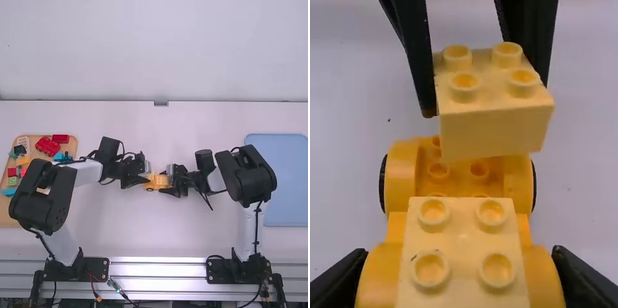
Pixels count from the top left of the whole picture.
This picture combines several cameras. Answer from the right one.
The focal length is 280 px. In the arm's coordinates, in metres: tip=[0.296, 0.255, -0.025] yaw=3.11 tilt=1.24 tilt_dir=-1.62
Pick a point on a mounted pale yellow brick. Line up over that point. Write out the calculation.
Mounted pale yellow brick: pixel (463, 272)
Where the gripper would land: (458, 262)
Error right in the image ≈ -0.001 m
Error up in the image ≈ -0.013 m
Image right, in the arm's axes = (cos(yaw), sin(yaw)) = (cos(3.11), sin(3.11)) = (-1.000, 0.032)
Image up, in the arm's axes = (-sin(yaw), cos(yaw)) = (-0.032, -1.000)
Move = error right · image right + error up · image up = -0.001 · (-1.000, 0.032) + (-0.013) · (-0.032, -1.000) = (0.001, 0.013) m
New position = tip + move = (0.296, 0.255) + (0.001, 0.013) = (0.297, 0.268) m
Distance to move = √(0.001² + 0.013²) = 0.013 m
Lined up to begin with (within 0.02 m)? 0.013 < 0.02, so yes
